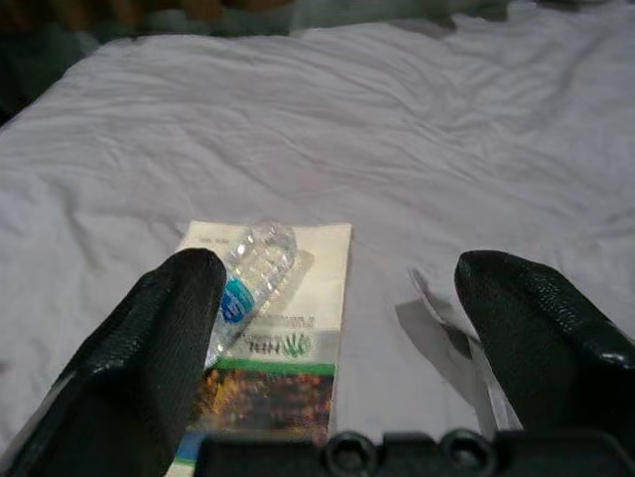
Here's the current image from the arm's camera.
**What's the distance to the bottle at pixel <250, 264> from the camera position? Use a full sentence.**
The bottle at pixel <250, 264> appears at a camera distance of 0.415 m.

**Can you tell me whether the book at pixel <279, 344> or pixel <73, 197> is closer to the camera? Use a full sentence.**
The book at pixel <279, 344> and pixel <73, 197> differ in depth, and the closer of them is the book at pixel <279, 344>.

**Compute the depth of pixel <505, 133> in camera coordinates. Use a full sentence.**
In this image, the depth of pixel <505, 133> is roughly 0.581 m.

**Give me the range from the camera to pixel <128, 201>. Use a full sentence.**
Judging by eye, pixel <128, 201> is 0.542 m from the camera.

**Is pixel <265, 186> farther from the camera than pixel <518, 51>?**
No.

**What distance is pixel <267, 397> from the camera at? Use a full sentence.**
The depth of pixel <267, 397> is 0.325 m.

**How far back from the lens is pixel <346, 409>? Use a full sentence.**
Relative to the camera, pixel <346, 409> sits at a depth of 0.312 m.

